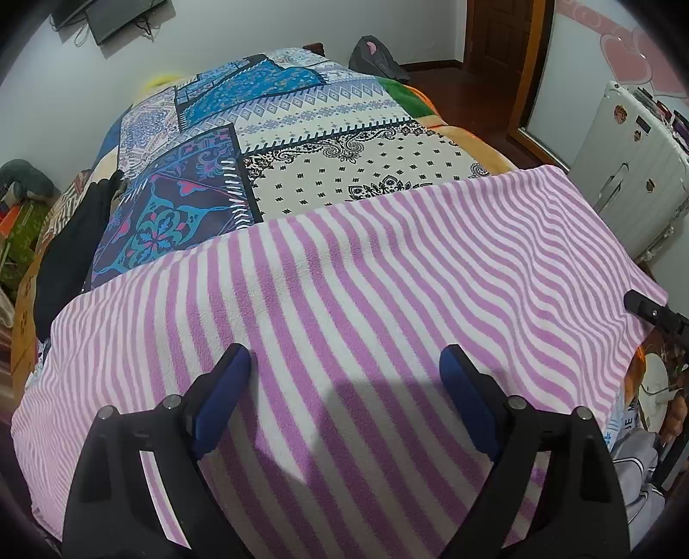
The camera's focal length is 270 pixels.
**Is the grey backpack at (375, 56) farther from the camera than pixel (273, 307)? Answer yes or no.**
Yes.

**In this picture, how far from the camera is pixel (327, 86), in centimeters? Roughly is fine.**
30 centimeters.

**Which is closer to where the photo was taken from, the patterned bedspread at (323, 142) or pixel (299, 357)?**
Pixel (299, 357).

